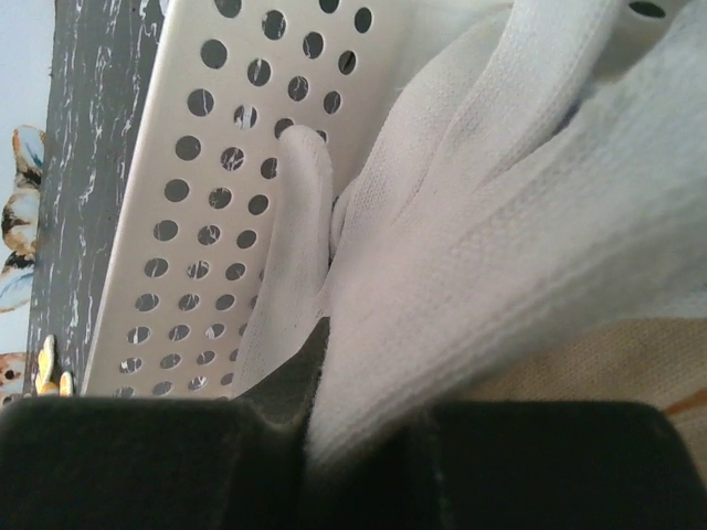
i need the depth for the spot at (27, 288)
27.5 inches.
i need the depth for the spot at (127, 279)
5.9 inches.
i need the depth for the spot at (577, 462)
1.2 inches.
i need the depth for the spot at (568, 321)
2.4 inches.
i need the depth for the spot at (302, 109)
6.1 inches.
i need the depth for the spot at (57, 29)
22.4 inches.
